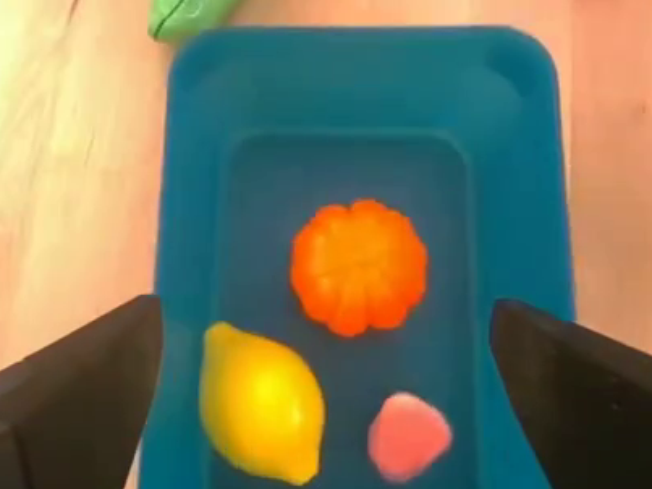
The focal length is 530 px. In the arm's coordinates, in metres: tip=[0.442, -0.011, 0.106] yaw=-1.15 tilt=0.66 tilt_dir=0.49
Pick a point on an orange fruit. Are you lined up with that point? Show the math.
Orange fruit: pixel (358, 266)
Spot straight below the gripper: (314, 370)
Gap right in the picture ~ 0.016 m
Gap up in the picture ~ 0.036 m
Picture right, in the arm's axes = (cos(yaw), sin(yaw)) = (cos(-1.15), sin(-1.15)) = (0.408, -0.913)
Picture up, in the arm's axes = (-sin(yaw), cos(yaw)) = (0.913, 0.408)
Move = gap right * picture right + gap up * picture up = 0.016 * (0.408, -0.913) + 0.036 * (0.913, 0.408) = (0.039, 0.000) m
Goal = tip + move = (0.442, -0.011) + (0.039, 0.000) = (0.481, -0.011) m
Distance to move = sqrt(0.039**2 + 0.000**2) = 0.039 m
Lined up (within 0.02 m)? 0.039 >= 0.02, so no
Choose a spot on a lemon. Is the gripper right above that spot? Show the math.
Lemon: pixel (262, 403)
Spot straight below the gripper: (314, 370)
Gap right in the picture ~ -0.017 m
Gap up in the picture ~ -0.012 m
Picture right, in the arm's axes = (cos(yaw), sin(yaw)) = (cos(-1.15), sin(-1.15)) = (0.408, -0.913)
Picture up, in the arm's axes = (-sin(yaw), cos(yaw)) = (0.913, 0.408)
Move = gap right * picture right + gap up * picture up = -0.017 * (0.408, -0.913) + (-0.012) * (0.913, 0.408) = (-0.018, 0.011) m
Goal = tip + move = (0.442, -0.011) + (-0.018, 0.011) = (0.424, 0.000) m
Distance to move = sqrt((-0.018)**2 + 0.011**2) = 0.021 m
Lined up (within 0.02 m)? 0.021 >= 0.02, so no
